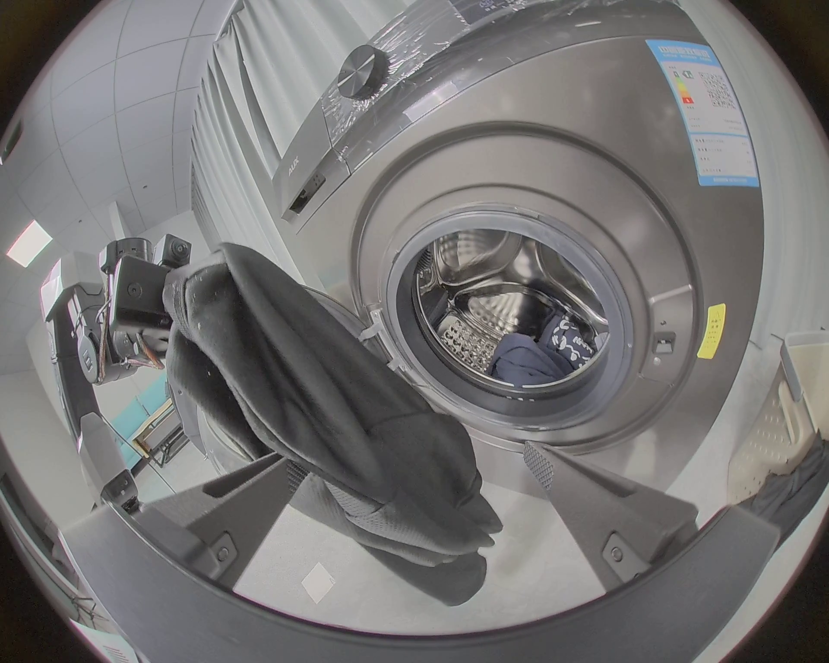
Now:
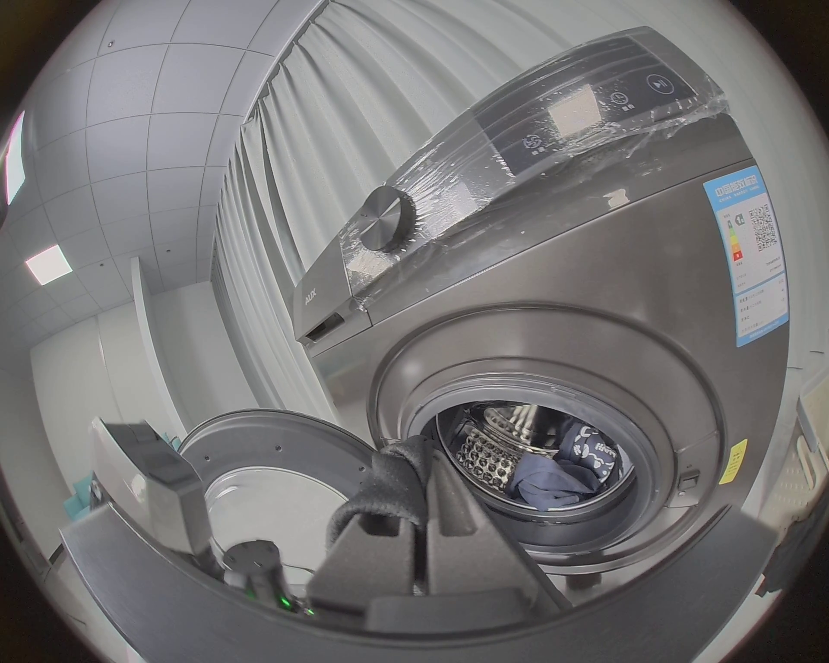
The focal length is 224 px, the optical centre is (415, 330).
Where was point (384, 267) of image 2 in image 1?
[361, 113]
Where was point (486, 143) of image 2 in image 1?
[449, 6]
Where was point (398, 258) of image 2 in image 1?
[373, 102]
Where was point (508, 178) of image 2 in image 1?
[465, 27]
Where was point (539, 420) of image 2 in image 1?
[522, 315]
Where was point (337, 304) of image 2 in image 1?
[318, 161]
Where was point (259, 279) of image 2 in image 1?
[242, 192]
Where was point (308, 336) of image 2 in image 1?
[292, 208]
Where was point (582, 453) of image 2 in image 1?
[559, 344]
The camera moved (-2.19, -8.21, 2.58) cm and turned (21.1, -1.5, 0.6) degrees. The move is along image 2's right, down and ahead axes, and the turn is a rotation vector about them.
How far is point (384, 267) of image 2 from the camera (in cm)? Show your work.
Same point in image 1: (361, 113)
Lens distortion: too large to triangulate
Depth by eye ≈ 20.6 cm
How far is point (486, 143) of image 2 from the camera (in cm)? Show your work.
Same point in image 1: (449, 6)
Lens distortion: too large to triangulate
Depth by eye ≈ 12.6 cm
